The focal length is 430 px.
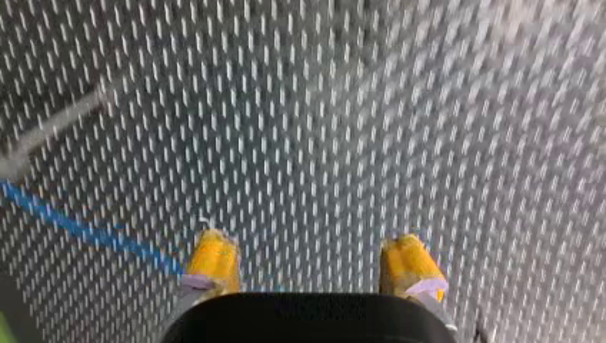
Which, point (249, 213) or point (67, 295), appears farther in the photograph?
point (67, 295)

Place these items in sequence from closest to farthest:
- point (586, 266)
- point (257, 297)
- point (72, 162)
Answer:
point (257, 297) → point (586, 266) → point (72, 162)

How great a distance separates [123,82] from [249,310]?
0.318m

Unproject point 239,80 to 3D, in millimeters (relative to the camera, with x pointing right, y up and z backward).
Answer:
(-51, 80, -334)

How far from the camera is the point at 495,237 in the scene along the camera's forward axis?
36.9 centimetres

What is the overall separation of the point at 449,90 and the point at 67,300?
1.512 ft

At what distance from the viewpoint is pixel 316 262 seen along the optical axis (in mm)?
411

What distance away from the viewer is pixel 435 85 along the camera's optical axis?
0.313 metres

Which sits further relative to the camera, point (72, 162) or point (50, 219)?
point (50, 219)

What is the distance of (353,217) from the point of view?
1.248 feet

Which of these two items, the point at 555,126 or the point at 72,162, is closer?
the point at 555,126

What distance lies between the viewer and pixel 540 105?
12.18 inches

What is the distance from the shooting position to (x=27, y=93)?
36.8 centimetres

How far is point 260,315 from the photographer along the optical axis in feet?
0.265

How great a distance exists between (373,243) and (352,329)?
32.2 cm

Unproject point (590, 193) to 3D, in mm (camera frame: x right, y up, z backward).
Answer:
(223, -8, -337)

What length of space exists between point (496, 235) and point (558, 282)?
76 mm

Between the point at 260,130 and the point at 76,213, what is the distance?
0.216 metres

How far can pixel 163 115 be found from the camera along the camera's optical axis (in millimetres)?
358

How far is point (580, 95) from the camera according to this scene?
30.2 centimetres

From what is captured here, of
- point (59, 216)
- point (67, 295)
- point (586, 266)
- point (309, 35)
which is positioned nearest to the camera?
point (309, 35)

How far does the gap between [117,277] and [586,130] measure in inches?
17.82

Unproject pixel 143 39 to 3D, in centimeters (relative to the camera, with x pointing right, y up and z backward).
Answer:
(-12.3, 11.0, -32.9)
